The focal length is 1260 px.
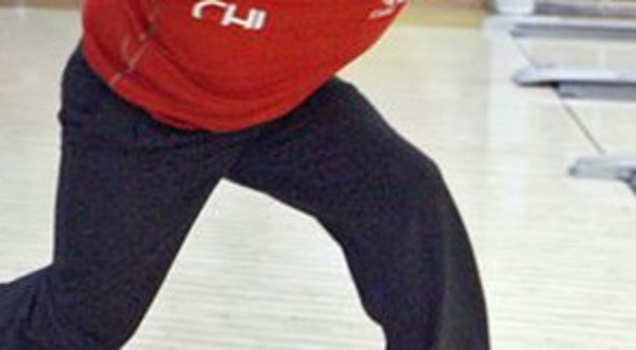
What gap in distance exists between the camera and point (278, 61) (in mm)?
1523

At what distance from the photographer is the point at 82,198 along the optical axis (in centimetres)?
159

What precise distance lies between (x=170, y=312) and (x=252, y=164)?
810 millimetres

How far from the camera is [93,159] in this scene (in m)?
1.60

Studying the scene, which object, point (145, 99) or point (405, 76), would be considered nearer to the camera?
point (145, 99)

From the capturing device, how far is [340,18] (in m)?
1.51

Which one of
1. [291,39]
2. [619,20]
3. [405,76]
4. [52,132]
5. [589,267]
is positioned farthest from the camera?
[619,20]

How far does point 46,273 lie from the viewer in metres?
1.65

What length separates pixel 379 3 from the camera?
1530 millimetres

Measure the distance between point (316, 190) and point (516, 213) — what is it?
1575 millimetres

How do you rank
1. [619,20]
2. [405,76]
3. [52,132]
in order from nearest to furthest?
[52,132], [405,76], [619,20]

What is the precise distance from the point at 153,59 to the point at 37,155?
2.01 m

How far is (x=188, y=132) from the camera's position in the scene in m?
1.60

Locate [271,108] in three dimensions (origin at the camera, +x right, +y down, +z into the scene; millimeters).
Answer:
(-59, -85, 1607)

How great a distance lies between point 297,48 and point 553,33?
4.48 m

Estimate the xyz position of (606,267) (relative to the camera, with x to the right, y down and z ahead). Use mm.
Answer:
(612, 195, 2764)

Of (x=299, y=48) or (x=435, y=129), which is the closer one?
(x=299, y=48)

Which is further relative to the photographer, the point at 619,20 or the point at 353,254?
the point at 619,20

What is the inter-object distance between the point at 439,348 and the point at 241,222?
4.80 ft

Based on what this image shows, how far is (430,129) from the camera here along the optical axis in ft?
13.0

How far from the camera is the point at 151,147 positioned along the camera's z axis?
158 centimetres

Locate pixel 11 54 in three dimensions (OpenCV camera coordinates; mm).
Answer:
(-1233, -483, 4981)

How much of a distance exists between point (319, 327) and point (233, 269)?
0.35 metres
